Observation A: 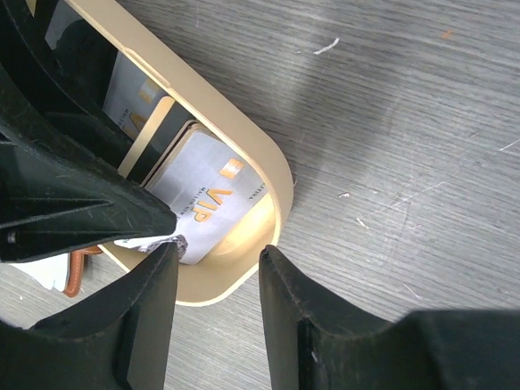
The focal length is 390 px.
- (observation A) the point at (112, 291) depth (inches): 3.6
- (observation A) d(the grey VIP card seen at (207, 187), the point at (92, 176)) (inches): 2.5
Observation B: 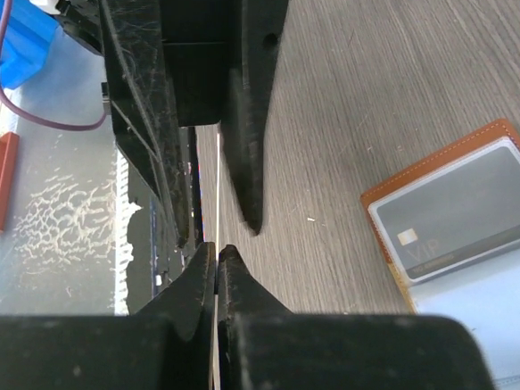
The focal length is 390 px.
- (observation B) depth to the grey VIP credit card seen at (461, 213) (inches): 9.9
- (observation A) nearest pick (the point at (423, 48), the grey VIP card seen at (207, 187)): point at (423, 48)
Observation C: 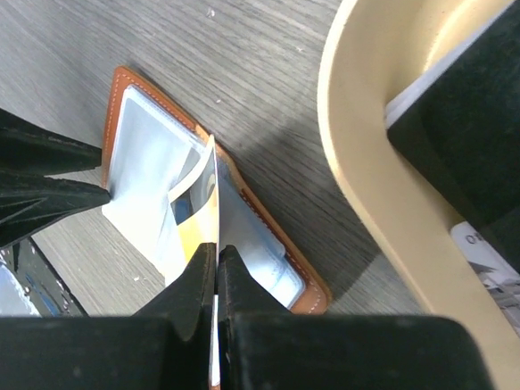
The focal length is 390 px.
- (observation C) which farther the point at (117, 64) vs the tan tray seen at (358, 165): point at (117, 64)
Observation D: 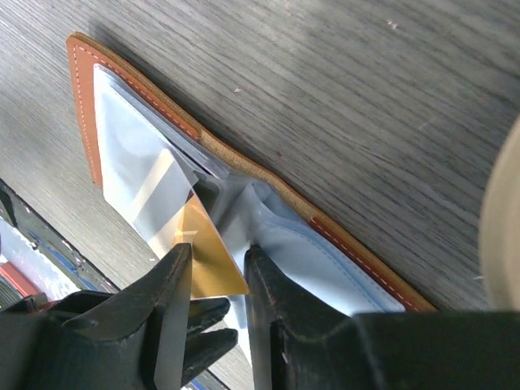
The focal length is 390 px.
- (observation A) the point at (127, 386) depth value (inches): 2.7
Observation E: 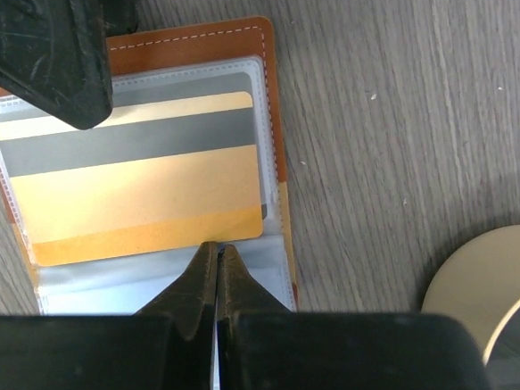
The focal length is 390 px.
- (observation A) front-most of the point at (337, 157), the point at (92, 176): point at (92, 176)
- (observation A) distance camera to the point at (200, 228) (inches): 8.4
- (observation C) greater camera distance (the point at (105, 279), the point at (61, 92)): point at (105, 279)
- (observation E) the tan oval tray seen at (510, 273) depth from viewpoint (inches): 5.4
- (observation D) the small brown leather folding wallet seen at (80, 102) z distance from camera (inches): 5.8
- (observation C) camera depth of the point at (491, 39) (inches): 3.6
